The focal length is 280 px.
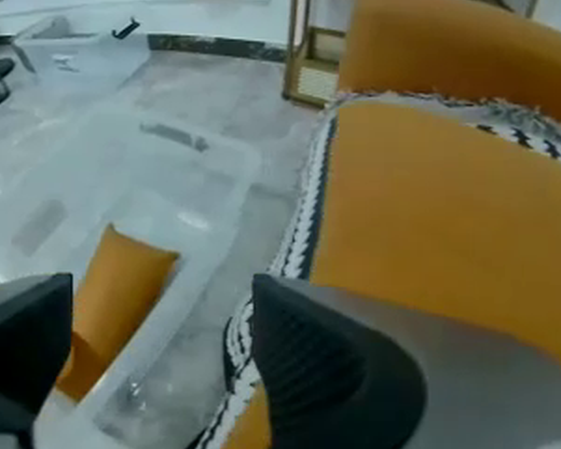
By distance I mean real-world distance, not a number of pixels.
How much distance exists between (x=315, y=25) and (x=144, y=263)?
1.060 meters

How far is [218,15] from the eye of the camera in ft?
3.256

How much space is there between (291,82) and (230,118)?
0.252 meters

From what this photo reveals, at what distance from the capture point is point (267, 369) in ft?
0.335

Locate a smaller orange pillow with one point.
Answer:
[114,302]

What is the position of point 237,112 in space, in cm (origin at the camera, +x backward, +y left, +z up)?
(-97.5, 13.7, 39.9)

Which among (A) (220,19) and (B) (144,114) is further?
(A) (220,19)

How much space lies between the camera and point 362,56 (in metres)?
0.438

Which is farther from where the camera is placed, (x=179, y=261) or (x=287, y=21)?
(x=287, y=21)

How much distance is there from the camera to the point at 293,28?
792 mm

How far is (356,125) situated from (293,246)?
0.175 meters

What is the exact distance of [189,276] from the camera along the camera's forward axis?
40.8 cm

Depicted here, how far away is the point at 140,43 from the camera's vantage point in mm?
1038

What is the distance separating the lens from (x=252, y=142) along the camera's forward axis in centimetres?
90.4

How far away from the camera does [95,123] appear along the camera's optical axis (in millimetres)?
523

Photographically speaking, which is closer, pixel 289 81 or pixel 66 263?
pixel 66 263

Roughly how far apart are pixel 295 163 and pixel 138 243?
51.6 cm

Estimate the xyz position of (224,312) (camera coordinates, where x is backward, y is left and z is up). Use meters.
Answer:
(-0.639, 0.113, -0.195)
